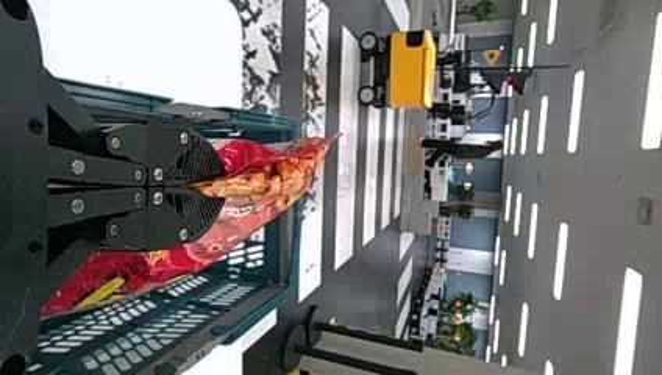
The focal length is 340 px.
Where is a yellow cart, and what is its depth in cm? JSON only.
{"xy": [403, 52], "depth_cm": 325.4}
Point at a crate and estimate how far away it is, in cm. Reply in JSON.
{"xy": [147, 333], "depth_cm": 28.3}
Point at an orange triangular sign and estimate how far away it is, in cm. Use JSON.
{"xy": [492, 53], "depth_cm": 346.0}
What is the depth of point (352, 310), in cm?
381.9
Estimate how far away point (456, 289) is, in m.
13.466
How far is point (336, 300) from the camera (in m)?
3.305
